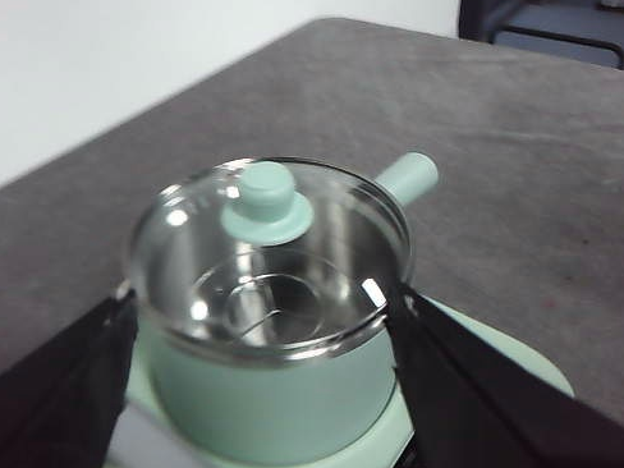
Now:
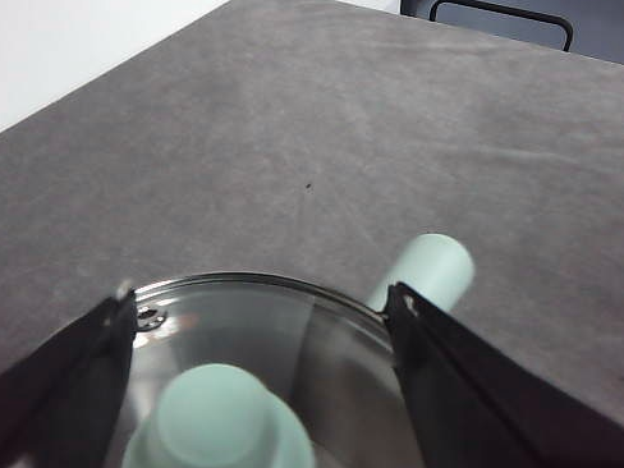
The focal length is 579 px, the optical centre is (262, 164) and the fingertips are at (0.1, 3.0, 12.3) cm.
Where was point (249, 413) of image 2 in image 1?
[283, 177]
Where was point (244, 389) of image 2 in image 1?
[281, 169]
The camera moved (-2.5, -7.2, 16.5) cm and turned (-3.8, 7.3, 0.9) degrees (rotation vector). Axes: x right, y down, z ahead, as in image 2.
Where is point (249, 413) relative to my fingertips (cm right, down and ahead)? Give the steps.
Match in image 1: (283, 177)
Lens distortion: small
With the camera's turn undone = (283, 177) rotated by (3.8, -7.3, -0.9) degrees = (209, 139)
Disparity in y = 139 − 413 = -274 px
Pixels from centre = 139 − 164 = -25 px
Depth = (focal length × move down − pixels from centre × move ahead) ÷ disparity = (579 × (-7.2) − (-25) × 16.5) ÷ (-274) = (-4168.8 − (-412.5)) ÷ (-274) = -3756.3 ÷ (-274) = 13.7 cm
Right of the camera = (x − centre x) × depth ÷ focal length = (249 − 262) × 13.7 ÷ 579 = -0.3 cm
Down from the camera = (y − centre y) × depth ÷ focal length = (413 − 164) × 13.7 ÷ 579 = 5.9 cm
From the fingertips = (right, down, depth) − fingertips = (-0.3, 5.9, 13.7) − (0.1, 3.0, 12.3) = (-0.4, 2.9, 1.4) cm
Between the fingers? no
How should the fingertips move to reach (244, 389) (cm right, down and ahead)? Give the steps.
Match in image 1: (281, 169)
Lens distortion: small
With the camera's turn undone = (281, 169) rotated by (3.8, -7.3, -0.9) degrees = (207, 131)
Disparity in y = 131 − 389 = -258 px
Pixels from centre = 131 − 164 = -33 px
Depth = (focal length × move down − pixels from centre × move ahead) ÷ disparity = (579 × (-7.2) − (-33) × 16.5) ÷ (-258) = (-4168.8 − (-544.5)) ÷ (-258) = -3624.3 ÷ (-258) = 14.0 cm
Right of the camera = (x − centre x) × depth ÷ focal length = (244 − 262) × 14.0 ÷ 579 = -0.4 cm
Down from the camera = (y − centre y) × depth ÷ focal length = (389 − 164) × 14.0 ÷ 579 = 5.4 cm
From the fingertips = (right, down, depth) − fingertips = (-0.4, 5.4, 14.0) − (0.1, 3.0, 12.3) = (-0.5, 2.4, 1.7) cm
Between the fingers? no
